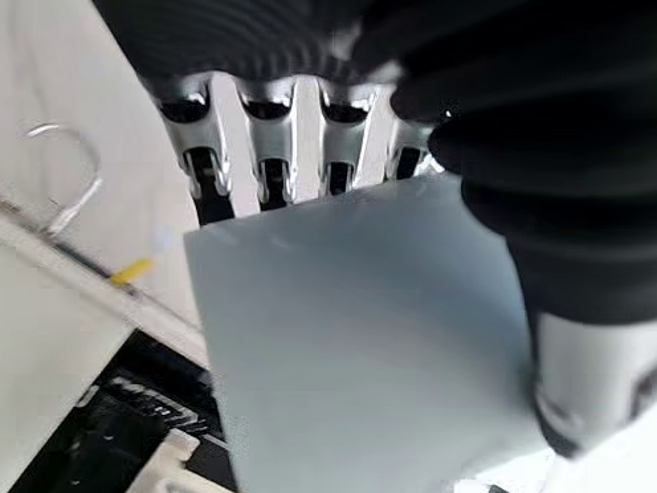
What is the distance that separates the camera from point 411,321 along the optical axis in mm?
97

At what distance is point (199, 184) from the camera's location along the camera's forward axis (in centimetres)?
14.3

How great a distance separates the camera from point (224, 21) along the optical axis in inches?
2.74

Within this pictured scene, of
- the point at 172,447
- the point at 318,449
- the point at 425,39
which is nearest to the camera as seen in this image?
the point at 425,39

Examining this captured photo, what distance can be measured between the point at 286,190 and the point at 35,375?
1.06m

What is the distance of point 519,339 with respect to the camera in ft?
0.31

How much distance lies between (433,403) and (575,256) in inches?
1.92

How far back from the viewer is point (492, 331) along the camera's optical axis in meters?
0.10

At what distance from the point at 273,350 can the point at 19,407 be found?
3.743 feet

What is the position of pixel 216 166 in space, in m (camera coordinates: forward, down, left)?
(0.141, -0.026, 0.037)

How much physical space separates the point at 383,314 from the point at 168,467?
917 millimetres

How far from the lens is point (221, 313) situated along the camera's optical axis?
9.4cm

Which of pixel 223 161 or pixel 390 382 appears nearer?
pixel 390 382

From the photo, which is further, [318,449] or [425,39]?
[318,449]

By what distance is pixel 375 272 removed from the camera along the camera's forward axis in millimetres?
102

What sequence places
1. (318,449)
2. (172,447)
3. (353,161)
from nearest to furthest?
1. (318,449)
2. (353,161)
3. (172,447)

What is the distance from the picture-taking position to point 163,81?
0.317 ft

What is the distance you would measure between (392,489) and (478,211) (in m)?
0.07

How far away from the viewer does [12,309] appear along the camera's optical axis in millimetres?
937

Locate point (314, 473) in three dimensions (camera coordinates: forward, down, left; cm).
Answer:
(9.0, 5.2, 0.3)

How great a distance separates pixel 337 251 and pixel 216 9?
0.06m

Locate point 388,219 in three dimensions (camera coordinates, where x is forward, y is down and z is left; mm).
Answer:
(114, -7, -17)

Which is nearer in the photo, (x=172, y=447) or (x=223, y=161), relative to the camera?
(x=223, y=161)
